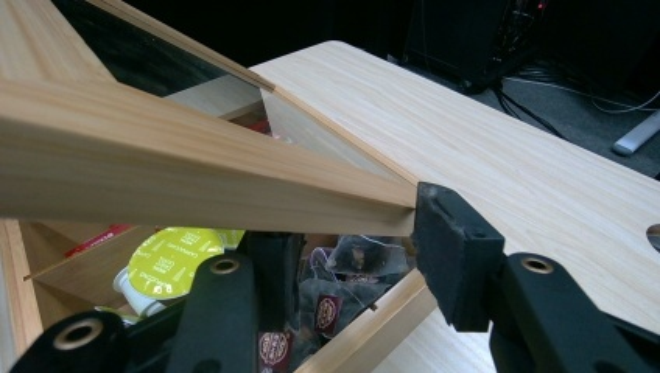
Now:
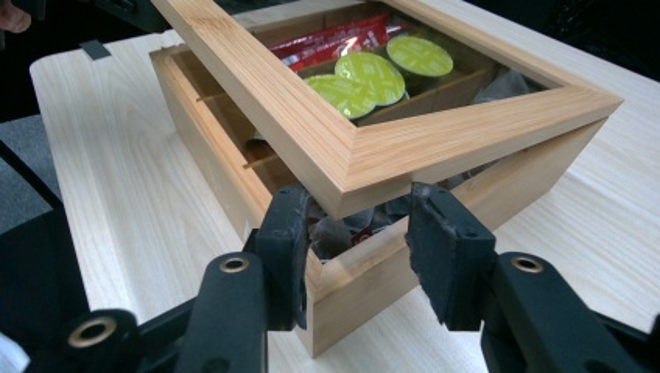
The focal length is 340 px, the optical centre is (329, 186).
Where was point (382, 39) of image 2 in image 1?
hidden
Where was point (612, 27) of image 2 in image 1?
[555, 43]
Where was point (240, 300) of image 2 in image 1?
on the gripper
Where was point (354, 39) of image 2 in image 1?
hidden
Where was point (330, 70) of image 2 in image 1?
hidden
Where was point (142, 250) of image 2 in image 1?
out of view
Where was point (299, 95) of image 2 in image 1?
hidden
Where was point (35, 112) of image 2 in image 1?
out of view
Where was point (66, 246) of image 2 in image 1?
out of view
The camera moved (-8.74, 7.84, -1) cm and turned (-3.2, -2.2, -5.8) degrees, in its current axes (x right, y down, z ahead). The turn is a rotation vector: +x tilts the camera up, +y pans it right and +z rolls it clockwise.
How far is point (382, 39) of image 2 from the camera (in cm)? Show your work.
In image 1: hidden, so can't triangulate
Depth: about 27.3 cm
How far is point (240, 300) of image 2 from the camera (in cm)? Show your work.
In image 1: it moves with the camera, so can't triangulate
Depth: about 5.8 cm
